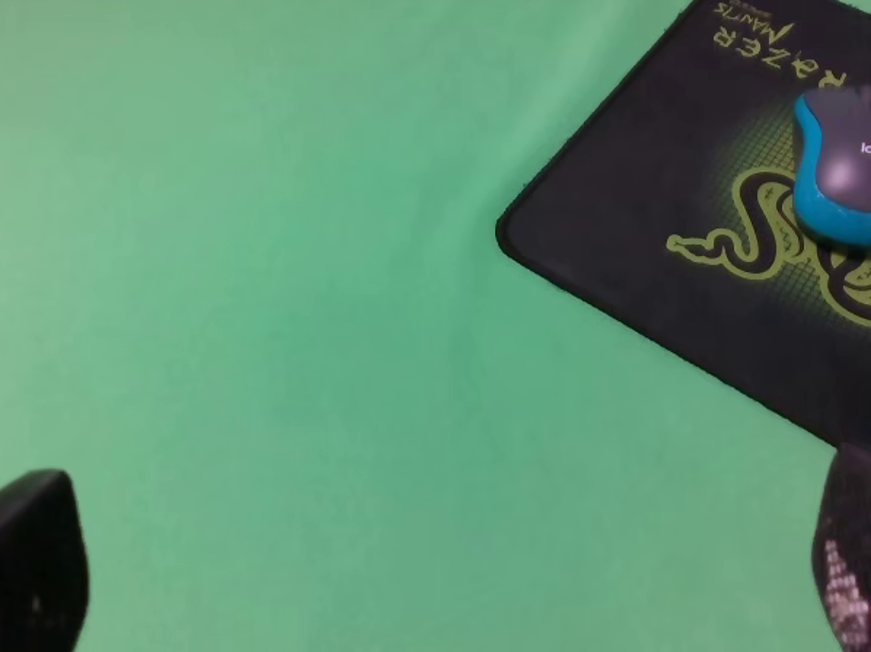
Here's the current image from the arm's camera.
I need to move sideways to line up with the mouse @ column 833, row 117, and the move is 19.6 cm to the right.
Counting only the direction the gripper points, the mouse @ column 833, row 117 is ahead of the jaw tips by 31.5 cm.
